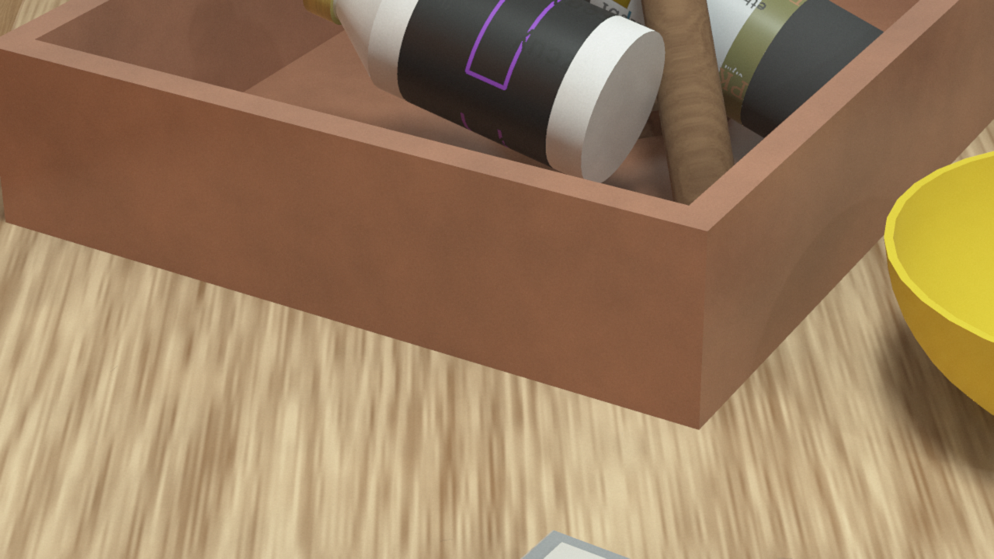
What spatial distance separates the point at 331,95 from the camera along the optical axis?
3.370ft

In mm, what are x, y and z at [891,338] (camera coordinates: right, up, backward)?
(140, -21, -852)

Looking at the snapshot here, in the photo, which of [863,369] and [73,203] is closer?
[863,369]

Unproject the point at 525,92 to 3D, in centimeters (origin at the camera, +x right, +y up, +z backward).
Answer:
(1.0, 6.8, -86.8)

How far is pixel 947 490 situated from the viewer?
2.517 feet

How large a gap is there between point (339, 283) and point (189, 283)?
0.221 feet

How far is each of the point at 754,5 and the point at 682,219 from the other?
0.190m

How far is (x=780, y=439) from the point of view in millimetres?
794

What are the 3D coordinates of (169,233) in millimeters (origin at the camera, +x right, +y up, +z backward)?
(-121, 17, -889)

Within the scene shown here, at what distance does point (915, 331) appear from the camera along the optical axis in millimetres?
780

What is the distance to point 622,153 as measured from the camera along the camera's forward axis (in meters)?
0.905

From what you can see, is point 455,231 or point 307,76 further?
point 307,76

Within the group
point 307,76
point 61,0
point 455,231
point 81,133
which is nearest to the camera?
point 455,231

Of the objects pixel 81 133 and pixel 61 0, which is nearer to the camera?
pixel 81 133

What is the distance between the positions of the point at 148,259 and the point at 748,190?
0.795ft

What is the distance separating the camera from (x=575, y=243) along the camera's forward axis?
2.600 feet

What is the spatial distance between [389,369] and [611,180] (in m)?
0.163

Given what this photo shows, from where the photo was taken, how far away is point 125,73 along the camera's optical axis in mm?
873

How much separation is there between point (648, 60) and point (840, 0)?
10.17 inches

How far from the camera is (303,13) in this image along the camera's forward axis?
105.7 centimetres

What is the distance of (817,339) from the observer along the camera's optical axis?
0.851 metres

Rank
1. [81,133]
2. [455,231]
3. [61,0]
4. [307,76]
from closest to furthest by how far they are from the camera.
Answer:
[455,231] → [81,133] → [307,76] → [61,0]

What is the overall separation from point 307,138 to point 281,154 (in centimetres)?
1.5
